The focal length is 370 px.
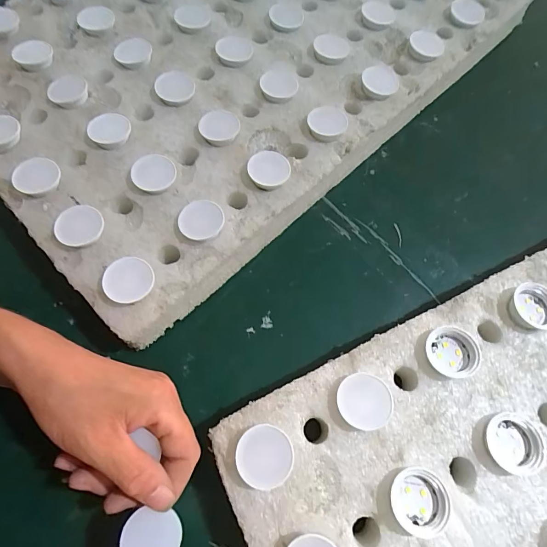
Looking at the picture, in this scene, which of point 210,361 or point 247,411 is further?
point 210,361

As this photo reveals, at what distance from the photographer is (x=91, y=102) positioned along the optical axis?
333 millimetres

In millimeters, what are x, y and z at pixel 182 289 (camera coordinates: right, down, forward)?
(-66, 12, 267)

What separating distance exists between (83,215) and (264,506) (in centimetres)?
24.0

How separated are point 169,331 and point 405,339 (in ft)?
0.583

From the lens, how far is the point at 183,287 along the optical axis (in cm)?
26.8

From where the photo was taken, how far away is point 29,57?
342 mm

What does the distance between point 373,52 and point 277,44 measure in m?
0.100

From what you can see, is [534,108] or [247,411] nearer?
[247,411]

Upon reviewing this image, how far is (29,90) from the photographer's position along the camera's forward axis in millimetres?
337

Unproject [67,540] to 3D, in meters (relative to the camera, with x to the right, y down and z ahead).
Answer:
(-0.134, 0.174, 0.238)

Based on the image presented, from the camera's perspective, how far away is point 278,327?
0.297 m

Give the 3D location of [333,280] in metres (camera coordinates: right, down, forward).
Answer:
(0.051, 0.006, 0.315)

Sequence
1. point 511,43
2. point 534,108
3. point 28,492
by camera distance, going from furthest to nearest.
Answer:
1. point 511,43
2. point 534,108
3. point 28,492

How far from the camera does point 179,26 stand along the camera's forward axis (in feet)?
1.200

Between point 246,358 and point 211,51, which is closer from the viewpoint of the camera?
point 246,358

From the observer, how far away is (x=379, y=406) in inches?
9.00

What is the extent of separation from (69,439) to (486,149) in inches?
16.45

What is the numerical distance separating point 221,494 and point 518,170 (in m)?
0.384

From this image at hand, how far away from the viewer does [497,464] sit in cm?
22.5

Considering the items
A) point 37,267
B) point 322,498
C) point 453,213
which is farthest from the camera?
point 453,213

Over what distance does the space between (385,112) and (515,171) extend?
0.141m

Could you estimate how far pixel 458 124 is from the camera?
37.4 cm
